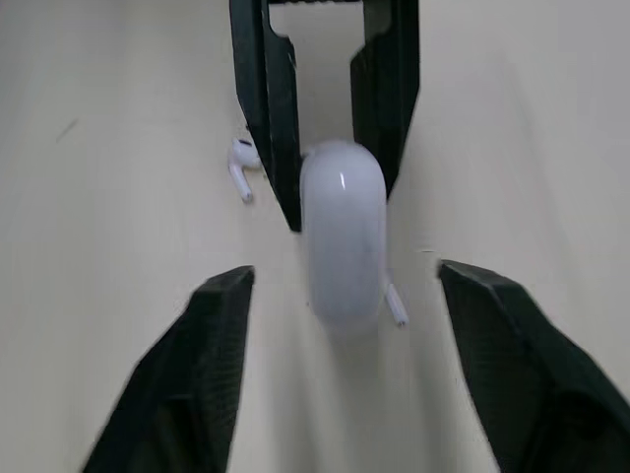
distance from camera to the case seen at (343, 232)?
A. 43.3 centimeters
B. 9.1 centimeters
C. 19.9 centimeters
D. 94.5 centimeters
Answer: B
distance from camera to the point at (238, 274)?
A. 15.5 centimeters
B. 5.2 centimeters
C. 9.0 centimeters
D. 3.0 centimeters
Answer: C
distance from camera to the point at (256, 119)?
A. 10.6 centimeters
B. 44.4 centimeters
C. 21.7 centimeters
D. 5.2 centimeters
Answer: A
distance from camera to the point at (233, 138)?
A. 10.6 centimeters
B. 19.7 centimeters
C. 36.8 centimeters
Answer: B
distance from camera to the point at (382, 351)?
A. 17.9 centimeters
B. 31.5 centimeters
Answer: A
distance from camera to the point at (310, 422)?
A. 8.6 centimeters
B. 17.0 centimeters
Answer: B
